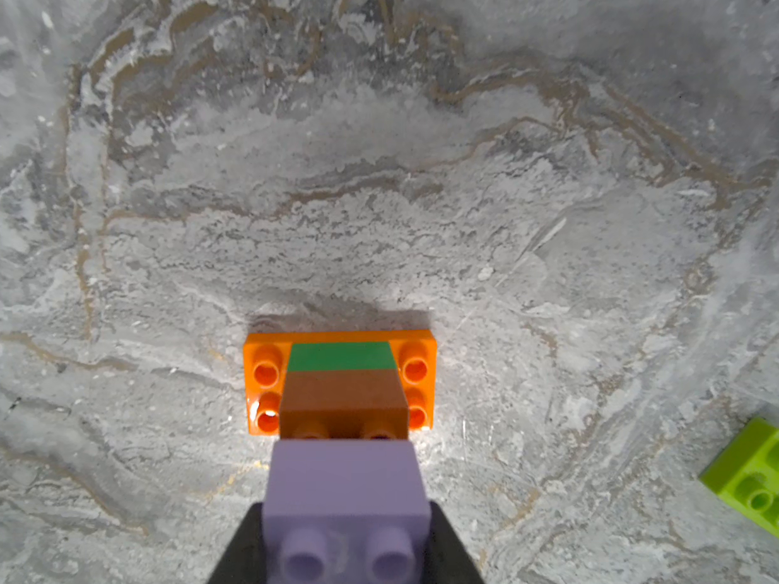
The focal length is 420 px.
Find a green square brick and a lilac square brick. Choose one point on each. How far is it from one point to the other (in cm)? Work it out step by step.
Green square brick: pixel (767, 477), depth ≈ 15.7 cm
Lilac square brick: pixel (347, 506), depth ≈ 7.9 cm
Gap across the image ≈ 15.8 cm
Depth gap = 15.7 - 7.9 = 7.8 cm
Straight-line distance = √(gap across the image² + depth gap²) = √(15.8² + 7.8²) = 17.6 cm
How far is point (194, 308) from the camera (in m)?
0.142
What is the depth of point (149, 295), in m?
0.140
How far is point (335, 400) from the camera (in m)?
0.110
